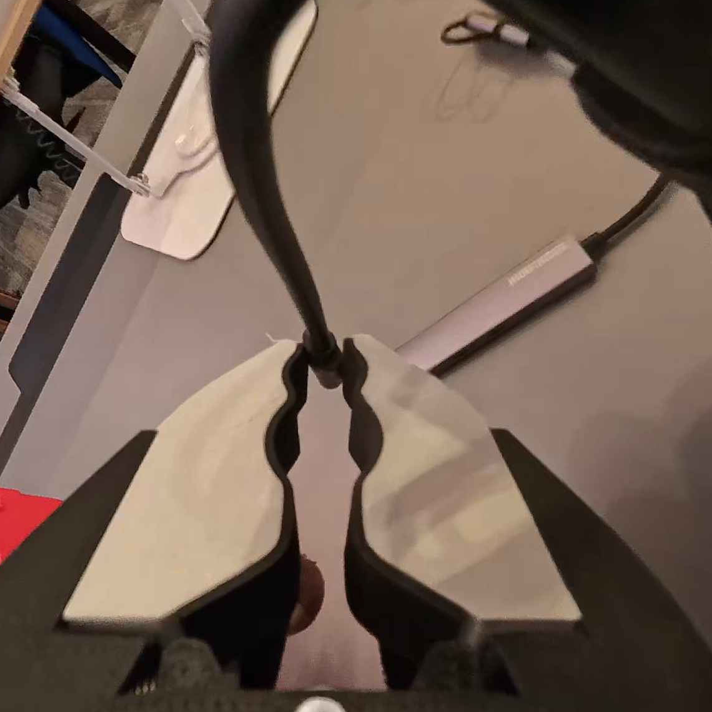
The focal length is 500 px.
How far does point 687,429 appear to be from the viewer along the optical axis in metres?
0.17

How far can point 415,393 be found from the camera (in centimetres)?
10.4

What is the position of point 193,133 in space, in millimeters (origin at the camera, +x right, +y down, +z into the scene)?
(-143, -188, 436)

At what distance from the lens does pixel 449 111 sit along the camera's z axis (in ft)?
0.94

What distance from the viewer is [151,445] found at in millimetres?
87

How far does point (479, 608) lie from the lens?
0.208 ft

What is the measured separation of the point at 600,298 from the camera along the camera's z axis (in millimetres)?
206

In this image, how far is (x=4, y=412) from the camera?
0.53 m

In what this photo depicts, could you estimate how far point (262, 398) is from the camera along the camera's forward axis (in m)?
0.10

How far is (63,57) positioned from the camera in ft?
5.38
